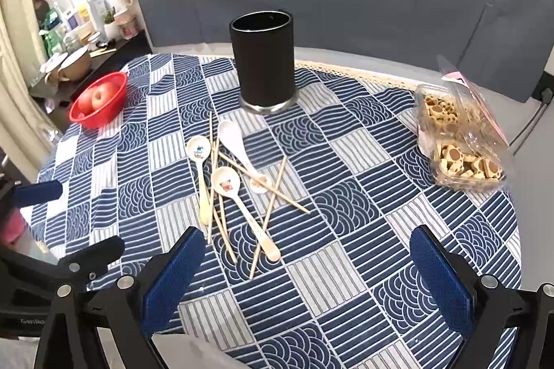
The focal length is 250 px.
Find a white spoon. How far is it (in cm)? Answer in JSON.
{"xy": [225, 182], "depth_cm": 36.5}
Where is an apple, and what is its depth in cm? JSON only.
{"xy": [106, 90], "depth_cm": 42.9}
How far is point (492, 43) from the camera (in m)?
0.43
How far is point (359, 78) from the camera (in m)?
0.53
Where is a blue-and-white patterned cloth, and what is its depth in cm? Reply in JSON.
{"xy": [342, 317], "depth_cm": 25.0}
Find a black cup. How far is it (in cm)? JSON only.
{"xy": [262, 36], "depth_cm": 35.2}
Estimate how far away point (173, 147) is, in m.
0.41
